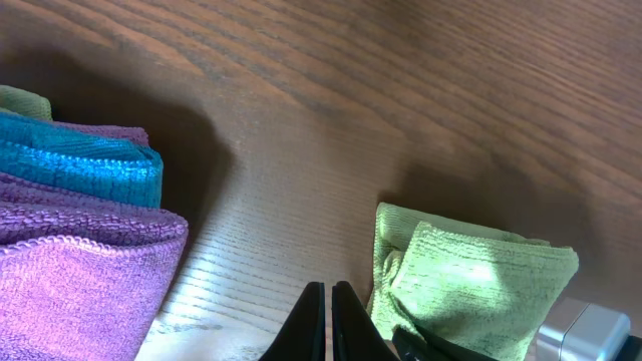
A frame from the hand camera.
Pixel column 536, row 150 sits 11.2 in from the camera.
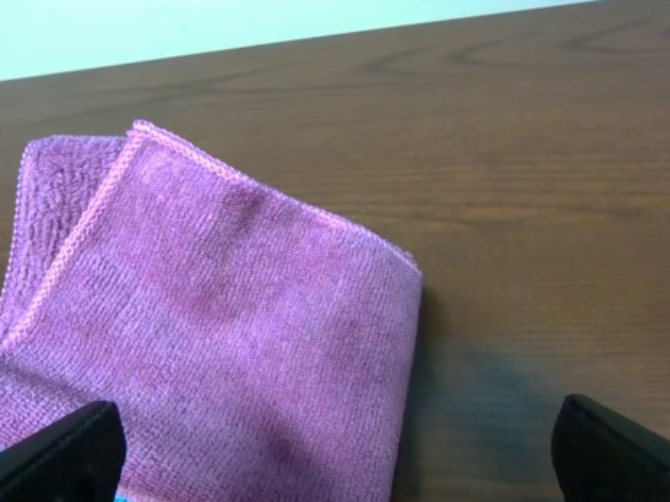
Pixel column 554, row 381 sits 9.0 in from the camera.
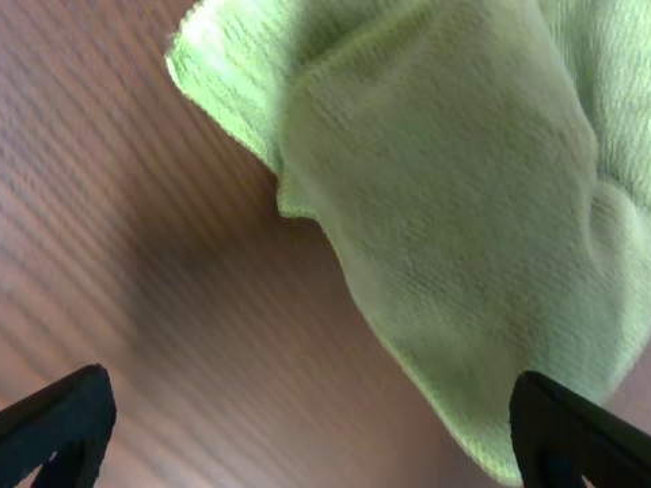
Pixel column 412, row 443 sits 9.7 in from the camera.
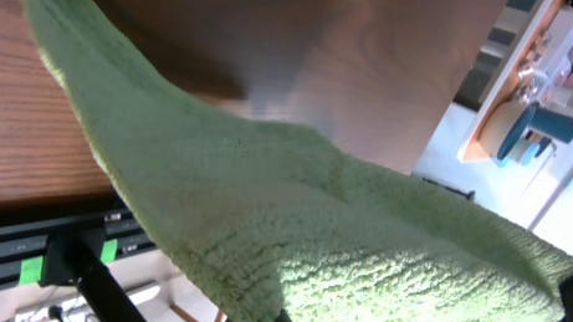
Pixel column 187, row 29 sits 12.3 in from the camera.
